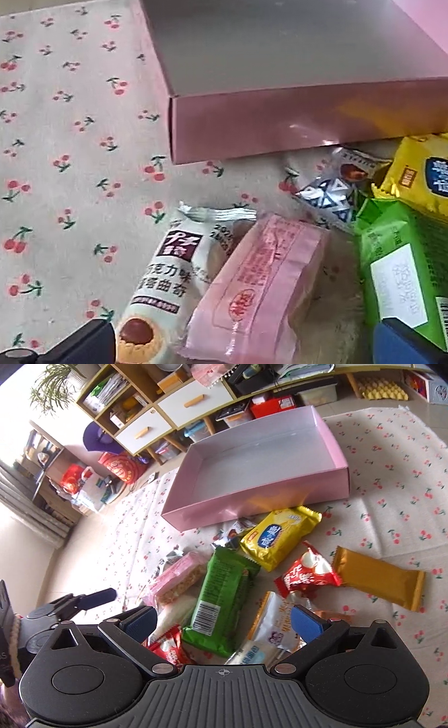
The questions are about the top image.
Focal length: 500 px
camera depth of the surface at (250, 157) = 11 inches
the surface at (195, 16) depth estimate = 15 inches
the surface at (429, 8) distance from viewpoint = 15 inches
viewer distance to the surface at (154, 270) = 8 inches
distance from camera to the surface at (240, 210) = 9 inches
the surface at (74, 185) camera range = 11 inches
the surface at (240, 210)–the surface at (372, 75) distance = 7 inches
